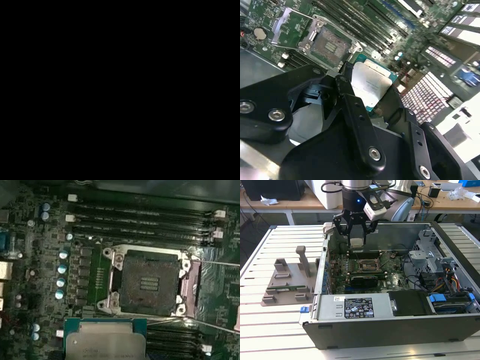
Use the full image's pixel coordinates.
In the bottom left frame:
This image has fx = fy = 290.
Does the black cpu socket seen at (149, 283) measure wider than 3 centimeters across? Yes.
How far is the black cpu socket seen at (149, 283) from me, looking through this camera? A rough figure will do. 30 centimeters.
